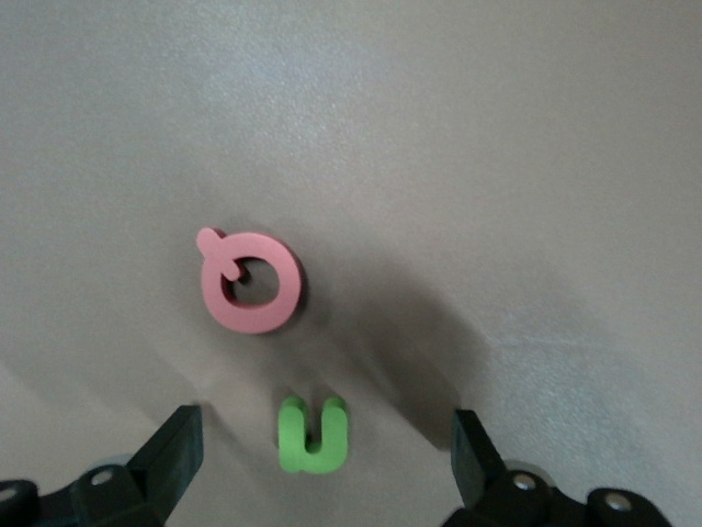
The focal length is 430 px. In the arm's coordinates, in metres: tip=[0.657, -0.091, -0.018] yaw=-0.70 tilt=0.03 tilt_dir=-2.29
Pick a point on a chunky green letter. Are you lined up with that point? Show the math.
Chunky green letter: at (315, 458)
Spot straight below the gripper: (327, 429)
Offset right in the picture: about -0.003 m
Offset up in the picture: about 0.000 m
Picture right, in the arm's axes = (cos(yaw), sin(yaw)) = (cos(-0.70), sin(-0.70)) = (0.765, -0.644)
Picture up, in the arm's axes = (-sin(yaw), cos(yaw)) = (0.644, 0.765)
Move = offset right * picture right + offset up * picture up = -0.003 * (0.765, -0.644) + 0.000 * (0.644, 0.765) = (-0.002, 0.002) m
Goal = tip + move = (0.657, -0.091) + (-0.002, 0.002) = (0.655, -0.089) m
Distance to move = sqrt((-0.002)^2 + 0.002^2) = 0.003 m
Lined up (within 0.02 m)? 0.003 < 0.02, so yes
